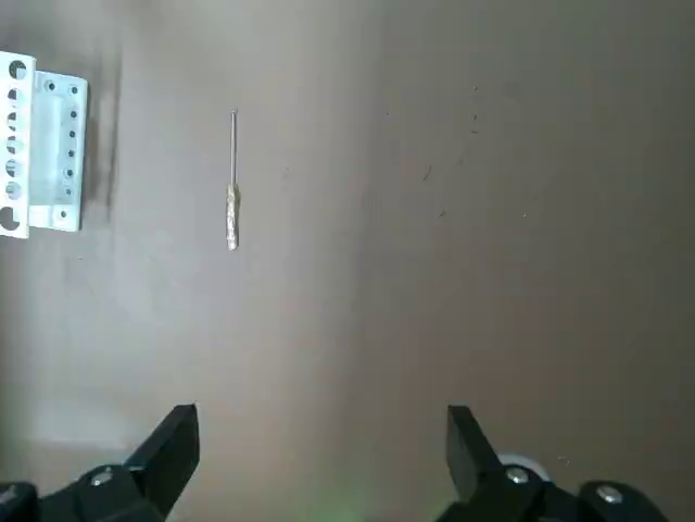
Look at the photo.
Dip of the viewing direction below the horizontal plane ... 81°
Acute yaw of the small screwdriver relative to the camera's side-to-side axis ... 88°
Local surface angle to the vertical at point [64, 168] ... 61°
